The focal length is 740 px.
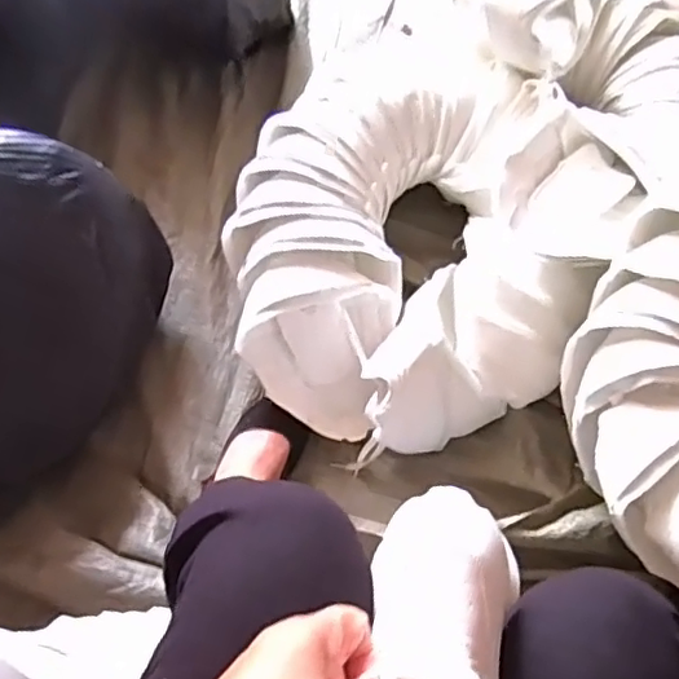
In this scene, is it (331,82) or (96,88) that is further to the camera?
(96,88)

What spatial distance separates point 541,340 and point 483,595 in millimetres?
537

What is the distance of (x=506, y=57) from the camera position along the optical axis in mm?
931

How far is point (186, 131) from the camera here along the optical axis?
1.17 m

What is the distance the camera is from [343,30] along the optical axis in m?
1.28

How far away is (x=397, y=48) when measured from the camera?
4.051 ft

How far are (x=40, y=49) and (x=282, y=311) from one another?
569 millimetres

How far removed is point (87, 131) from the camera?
1.21m

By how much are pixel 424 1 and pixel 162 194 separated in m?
0.55

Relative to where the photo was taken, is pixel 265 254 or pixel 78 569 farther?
pixel 265 254

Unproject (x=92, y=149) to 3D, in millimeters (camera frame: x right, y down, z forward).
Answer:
(-379, -287, 1214)

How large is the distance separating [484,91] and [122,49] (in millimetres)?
566

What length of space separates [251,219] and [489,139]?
31.7 centimetres

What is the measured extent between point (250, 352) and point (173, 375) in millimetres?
137

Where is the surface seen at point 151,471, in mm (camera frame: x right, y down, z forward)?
(-232, 167, 921)

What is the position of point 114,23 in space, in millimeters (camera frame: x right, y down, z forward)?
(-326, -454, 1169)

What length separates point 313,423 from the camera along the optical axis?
3.009 ft

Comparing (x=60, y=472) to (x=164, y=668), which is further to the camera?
(x=60, y=472)

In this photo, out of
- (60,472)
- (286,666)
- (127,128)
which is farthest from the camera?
(127,128)

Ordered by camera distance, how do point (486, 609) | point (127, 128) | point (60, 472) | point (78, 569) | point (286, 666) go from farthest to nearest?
1. point (127, 128)
2. point (60, 472)
3. point (78, 569)
4. point (486, 609)
5. point (286, 666)

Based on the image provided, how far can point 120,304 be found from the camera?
2.941 feet

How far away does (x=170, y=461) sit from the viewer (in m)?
0.93

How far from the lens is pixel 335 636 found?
34.5 centimetres
